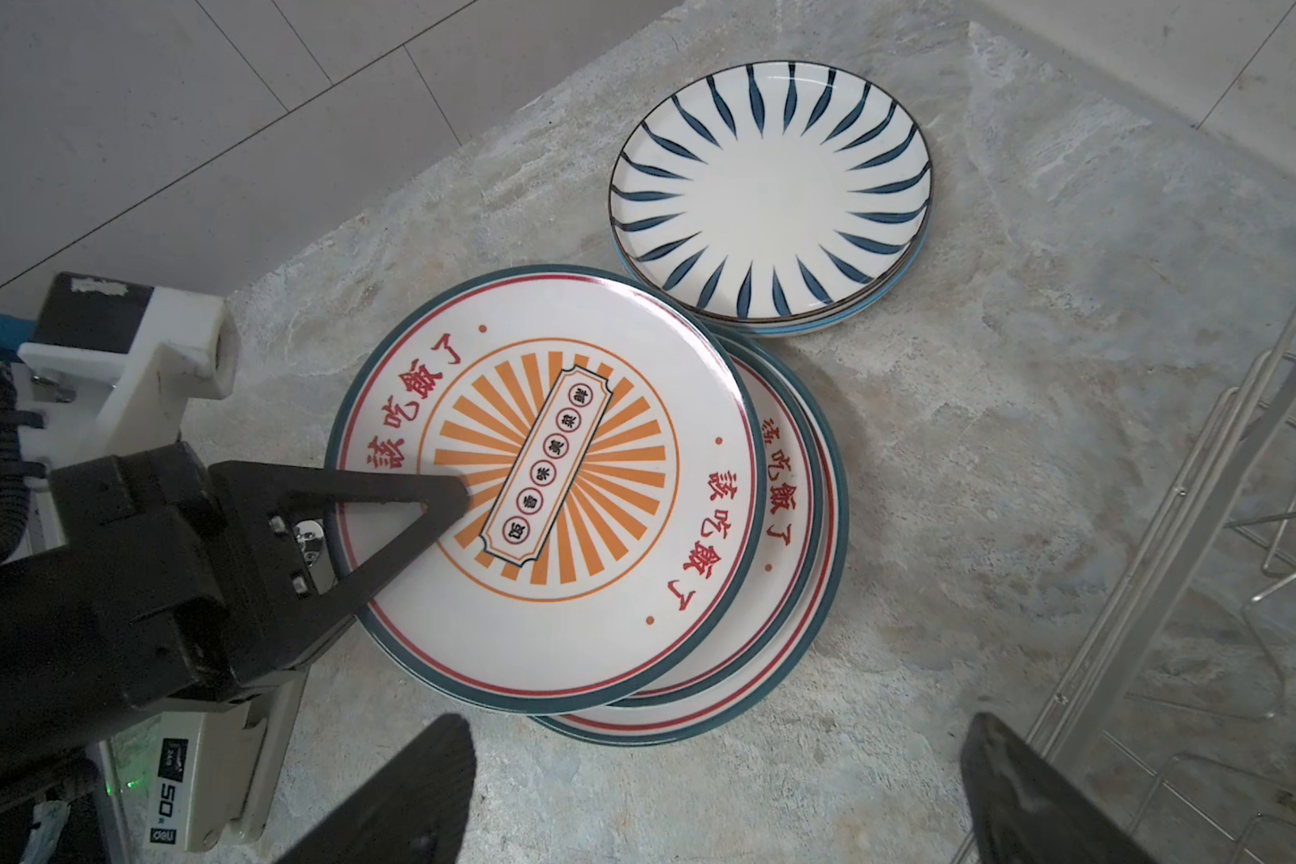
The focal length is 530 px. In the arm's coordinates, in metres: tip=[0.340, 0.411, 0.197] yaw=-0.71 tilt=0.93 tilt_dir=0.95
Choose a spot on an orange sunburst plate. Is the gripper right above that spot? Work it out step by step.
Orange sunburst plate: pixel (547, 488)
Where the gripper would land: (740, 732)
Gap right in the picture ~ -0.080 m
Gap up in the picture ~ 0.091 m
Picture right, in the arm's axes = (cos(yaw), sin(yaw)) = (cos(-0.71), sin(-0.71)) = (0.758, -0.652)
Picture up, in the arm's axes = (-sin(yaw), cos(yaw)) = (0.652, 0.758)
Move = gap right * picture right + gap up * picture up = -0.080 * (0.758, -0.652) + 0.091 * (0.652, 0.758) = (-0.001, 0.121) m
Target = tip + move = (0.340, 0.411) + (-0.001, 0.121) = (0.339, 0.532) m
Distance to move = sqrt((-0.001)**2 + 0.121**2) = 0.121 m
Lined up (within 0.02 m)? 0.121 >= 0.02, so no
